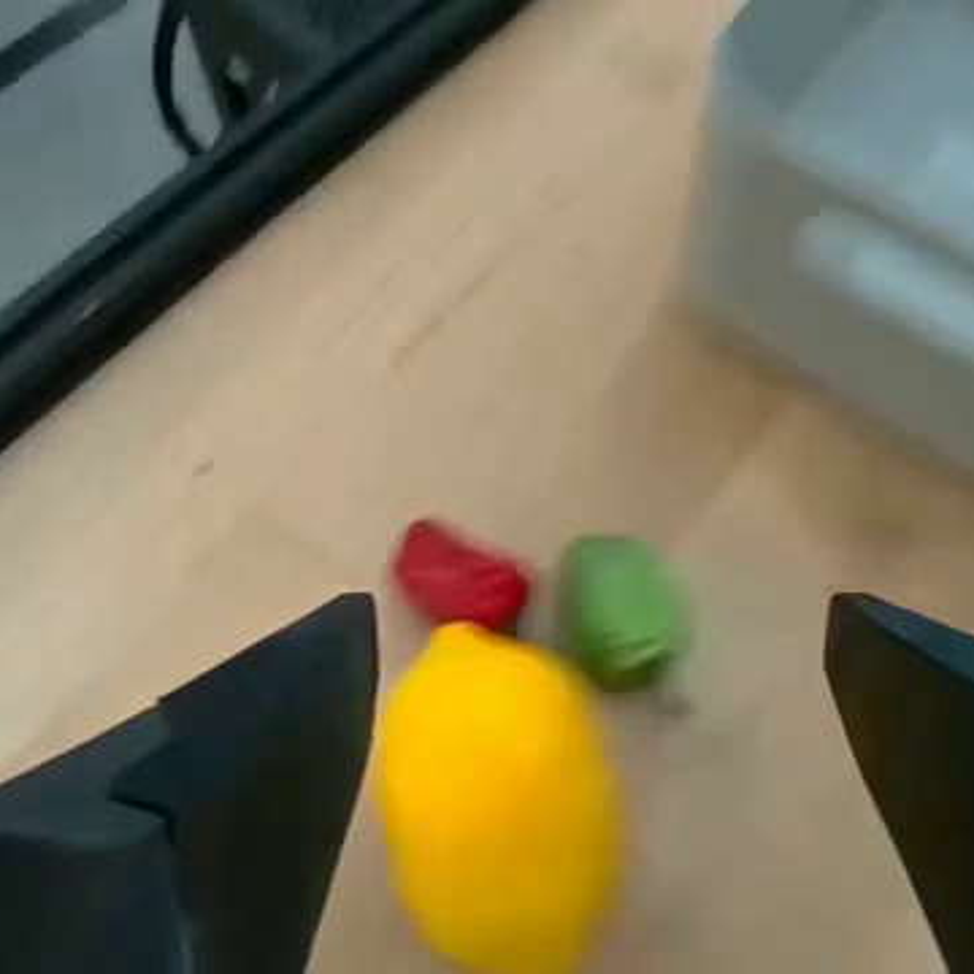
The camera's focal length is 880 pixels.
jaw tips to the red berry at (458,574) forward along the gripper's axis (cm)	8.9
the red berry at (458,574) side relative to gripper (left/right)	left
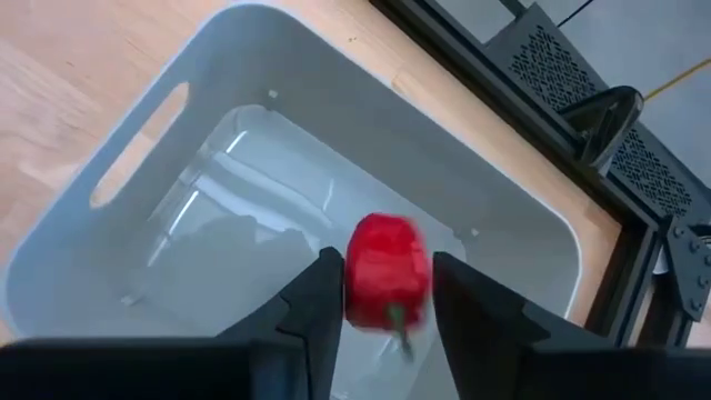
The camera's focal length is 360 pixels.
jaw tips to the light grey-blue basket at (134,211) forward along the gripper's axis (cm)	5.6
the light grey-blue basket at (134,211) side relative to gripper (left/right)	left
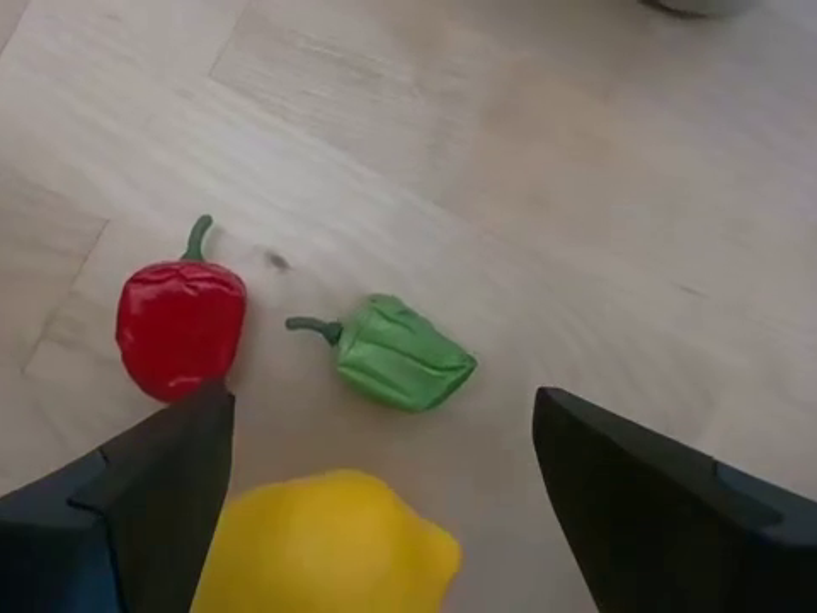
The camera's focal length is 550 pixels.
the yellow fruit at (324,545) side relative to gripper (left/right)	left
